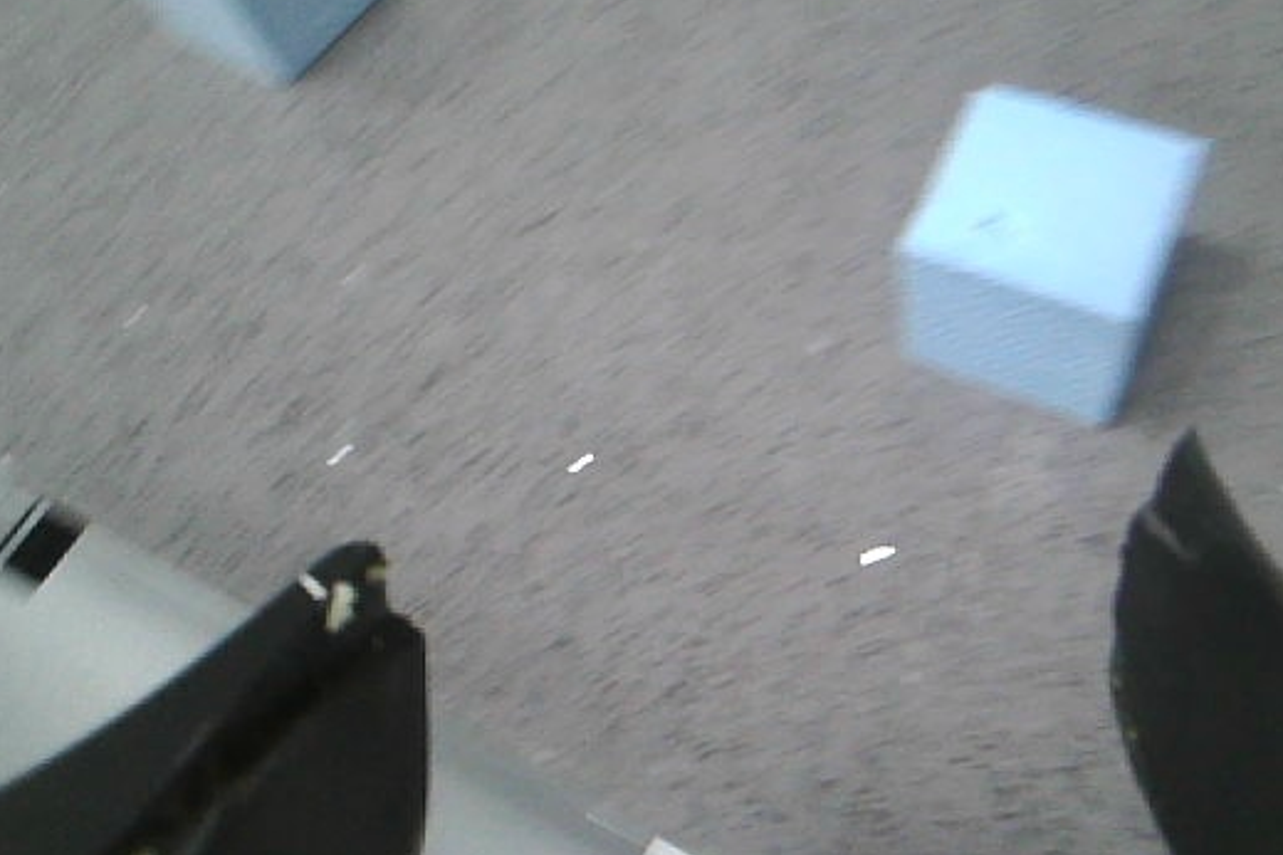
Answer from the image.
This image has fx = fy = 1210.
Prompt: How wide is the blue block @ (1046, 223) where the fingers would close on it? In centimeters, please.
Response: 6.2 centimeters

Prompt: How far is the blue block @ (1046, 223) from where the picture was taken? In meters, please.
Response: 0.311 meters

